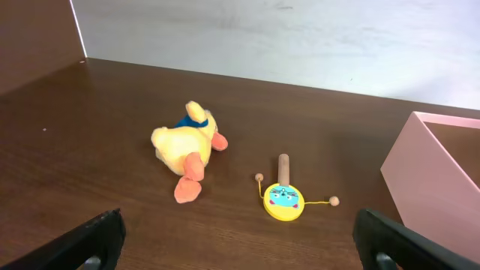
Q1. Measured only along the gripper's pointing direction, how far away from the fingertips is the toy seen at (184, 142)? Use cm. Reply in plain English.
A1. To be level with the toy seen at (184, 142), the gripper must still advance 20 cm.

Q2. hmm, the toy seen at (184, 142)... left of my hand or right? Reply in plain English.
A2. The side of the gripper that the toy seen at (184, 142) is on is the left.

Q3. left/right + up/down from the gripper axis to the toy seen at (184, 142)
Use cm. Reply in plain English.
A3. The in-plane displacement from the gripper axis to the toy seen at (184, 142) amounts to 7 cm left and 7 cm down.

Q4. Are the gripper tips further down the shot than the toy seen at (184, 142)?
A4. Yes.

